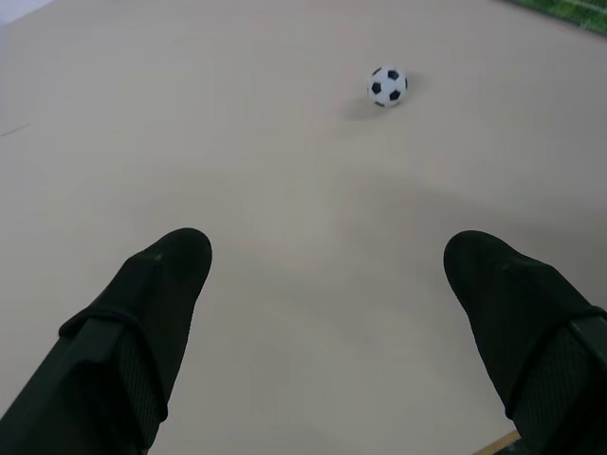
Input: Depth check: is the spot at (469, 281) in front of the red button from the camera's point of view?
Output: I can't tell, because I don't see any red button.
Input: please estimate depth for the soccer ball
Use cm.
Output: 24.2 cm
